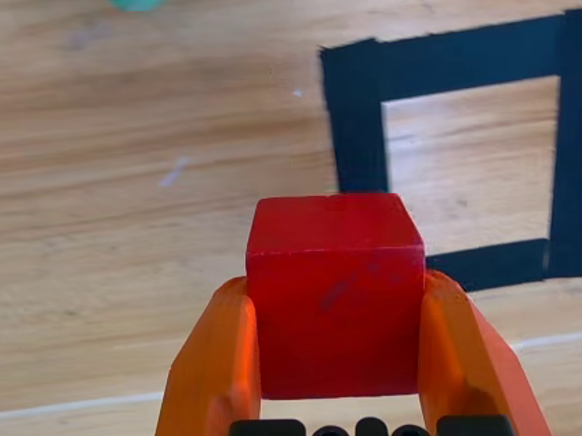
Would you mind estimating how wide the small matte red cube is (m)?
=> 0.040 metres
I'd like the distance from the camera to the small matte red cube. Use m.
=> 0.122 metres
